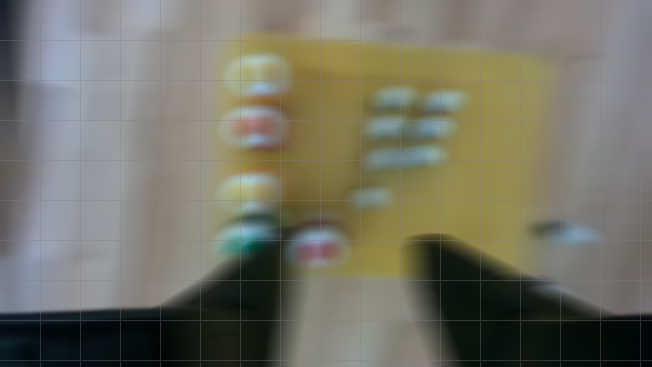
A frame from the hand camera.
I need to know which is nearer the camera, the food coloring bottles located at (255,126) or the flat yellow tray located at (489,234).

The food coloring bottles

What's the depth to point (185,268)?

33 cm

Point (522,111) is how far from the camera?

33 cm

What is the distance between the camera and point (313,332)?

34 cm

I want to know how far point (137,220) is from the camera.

32 cm

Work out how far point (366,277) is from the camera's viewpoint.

34 cm

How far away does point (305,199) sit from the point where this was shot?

33 cm

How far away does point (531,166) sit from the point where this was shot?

33 cm

